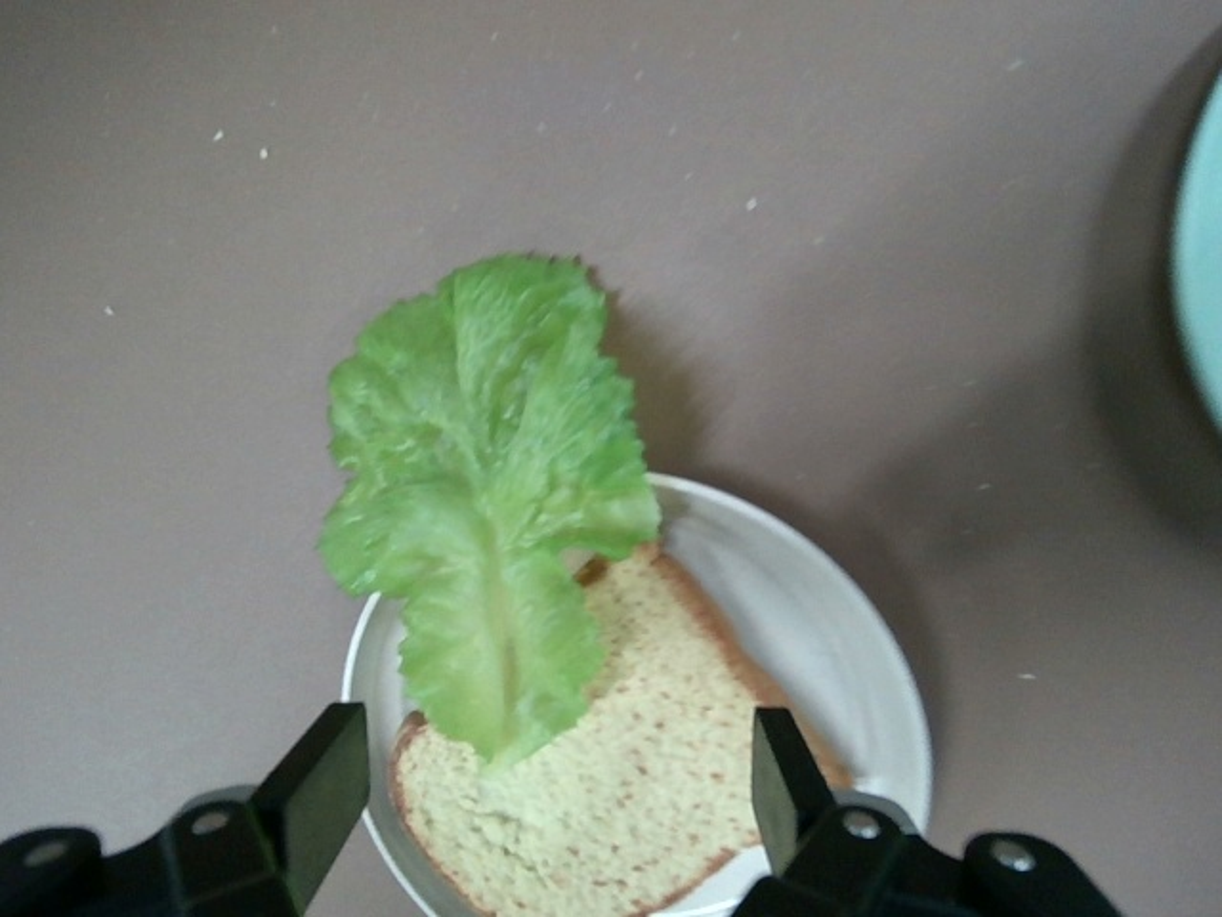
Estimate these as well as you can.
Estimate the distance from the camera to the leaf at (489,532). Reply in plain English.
The leaf at (489,532) sits about 21.0 centimetres away.

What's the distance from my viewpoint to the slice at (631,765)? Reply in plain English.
Somewhere near 24.9 centimetres.

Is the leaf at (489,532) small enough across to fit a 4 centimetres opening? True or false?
false

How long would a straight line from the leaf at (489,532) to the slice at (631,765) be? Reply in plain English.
Estimated: 10.0 centimetres.

